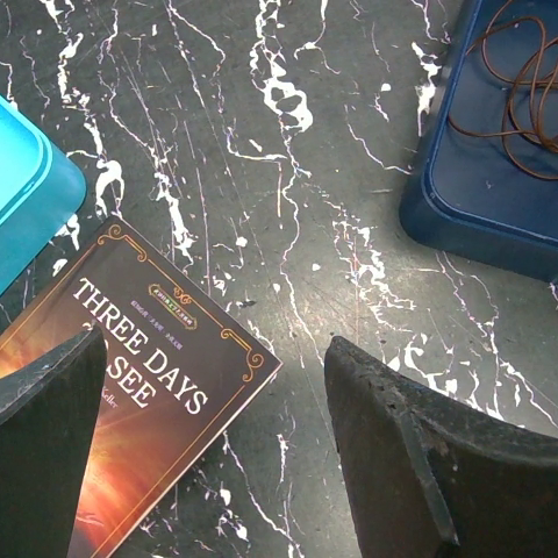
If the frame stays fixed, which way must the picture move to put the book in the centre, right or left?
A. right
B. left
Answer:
A.
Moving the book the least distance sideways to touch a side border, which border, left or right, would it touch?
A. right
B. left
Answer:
B.
